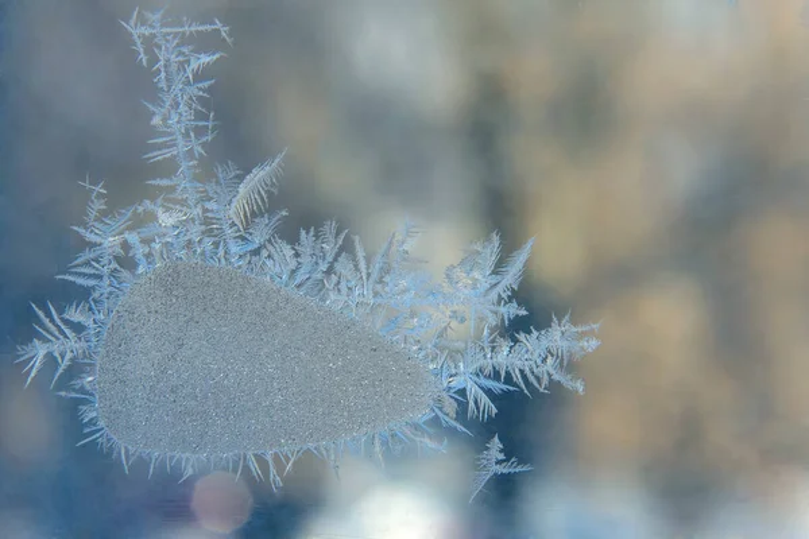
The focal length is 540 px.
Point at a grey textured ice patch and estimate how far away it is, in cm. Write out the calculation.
Pixel: (246, 368)
Edge pixels: (100, 355), (437, 387)
Size in the image = √((437 - 100)² + (387 - 355)²) = 339 px
Actual size ≈ 3.0 cm
Depth = focal length × actual size / size in the image = 540 × 3.0 / 339 = 4.8 cm
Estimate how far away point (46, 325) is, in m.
0.053
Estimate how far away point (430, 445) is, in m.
0.051
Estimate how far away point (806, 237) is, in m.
0.051
